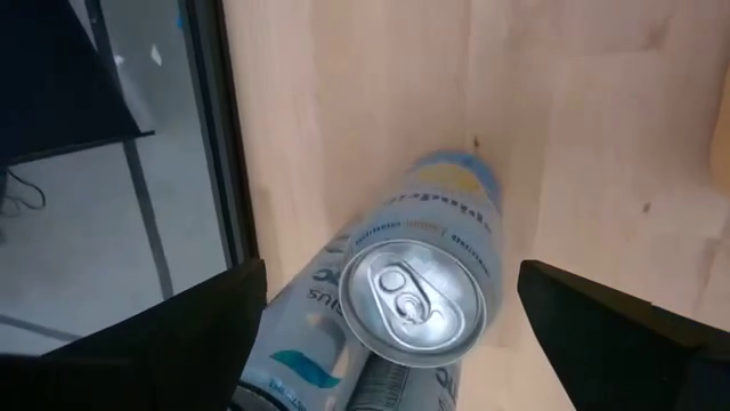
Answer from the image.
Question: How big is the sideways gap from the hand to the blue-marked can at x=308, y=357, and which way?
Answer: Left 3.3 cm

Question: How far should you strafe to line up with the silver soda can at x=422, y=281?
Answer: Right 0.9 cm

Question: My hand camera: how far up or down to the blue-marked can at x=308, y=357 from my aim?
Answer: Down 4.6 cm

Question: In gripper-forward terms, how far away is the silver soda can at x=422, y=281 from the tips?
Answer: 1.5 cm

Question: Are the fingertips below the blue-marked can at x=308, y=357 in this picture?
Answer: No

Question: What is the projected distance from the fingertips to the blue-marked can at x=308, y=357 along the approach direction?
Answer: 1.6 cm

